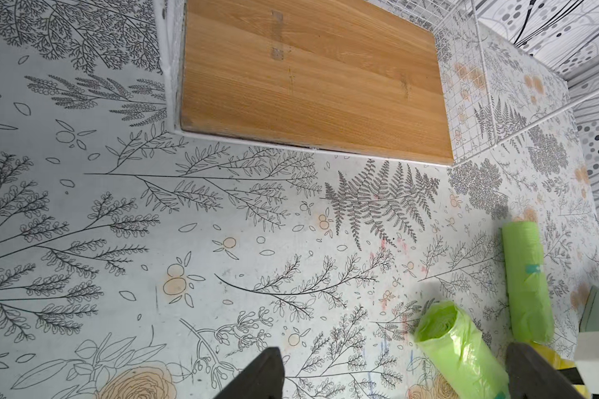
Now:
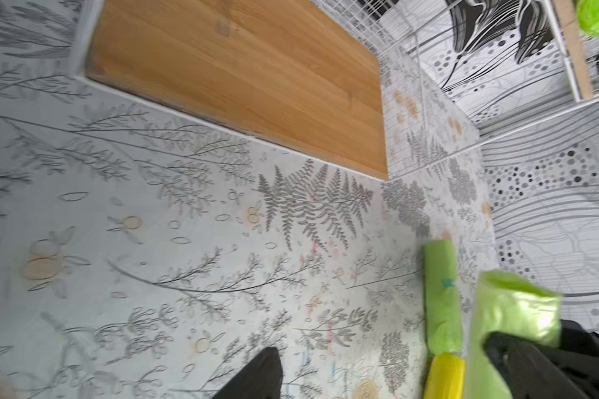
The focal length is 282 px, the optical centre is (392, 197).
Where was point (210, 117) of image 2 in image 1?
[276, 140]
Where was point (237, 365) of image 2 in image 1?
[323, 355]
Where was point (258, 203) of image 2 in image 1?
[327, 210]
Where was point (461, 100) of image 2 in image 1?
[540, 51]
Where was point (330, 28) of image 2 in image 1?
[378, 17]
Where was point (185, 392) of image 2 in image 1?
[285, 378]
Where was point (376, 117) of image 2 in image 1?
[436, 99]
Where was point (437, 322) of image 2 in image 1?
[521, 309]
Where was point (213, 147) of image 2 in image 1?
[283, 166]
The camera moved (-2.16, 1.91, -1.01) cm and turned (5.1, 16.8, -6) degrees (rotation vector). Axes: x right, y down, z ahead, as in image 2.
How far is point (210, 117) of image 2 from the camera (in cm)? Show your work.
In image 1: (276, 140)
Lens distortion: small
Corrected for the turn = (276, 140) rotated by (-5.1, -16.8, 6) degrees = (173, 139)
Disparity in x = 173 − 210 = -37 px
Pixels from centre = 173 − 392 = -219 px
Depth = (focal length × move right − pixels from centre × move ahead) / disparity = (282 × (-2.16) − (-219) × (-1.01)) / (-37) = (-609.12 − 221.19) / (-37) = -830.31 / (-37) = 22.4 cm
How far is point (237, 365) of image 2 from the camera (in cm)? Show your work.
In image 1: (323, 355)
Lens distortion: small, but non-square pixels can throw off triangulation
Estimated depth ≈ 20.9 cm
